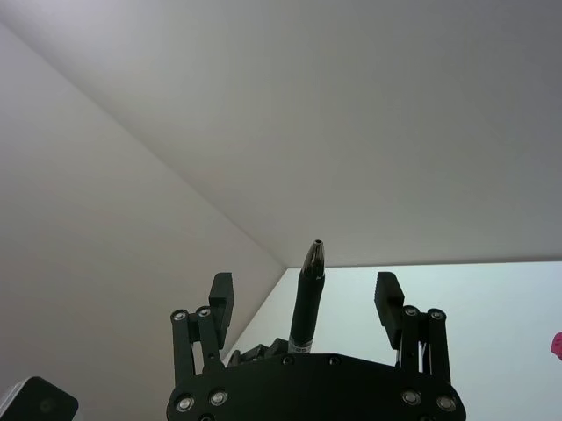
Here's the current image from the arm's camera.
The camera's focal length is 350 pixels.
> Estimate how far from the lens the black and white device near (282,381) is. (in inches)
About 3.7 inches.
